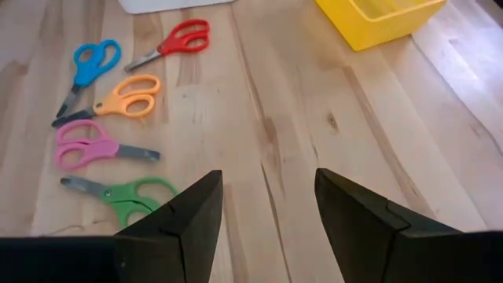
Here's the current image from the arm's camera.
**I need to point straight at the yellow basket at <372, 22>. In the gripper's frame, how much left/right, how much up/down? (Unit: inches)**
right 4.6 in, up 3.0 in

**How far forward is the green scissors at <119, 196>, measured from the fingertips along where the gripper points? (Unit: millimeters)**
109 mm

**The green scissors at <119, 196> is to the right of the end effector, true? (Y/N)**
N

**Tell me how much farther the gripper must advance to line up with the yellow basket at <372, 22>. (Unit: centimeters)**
19.6 cm

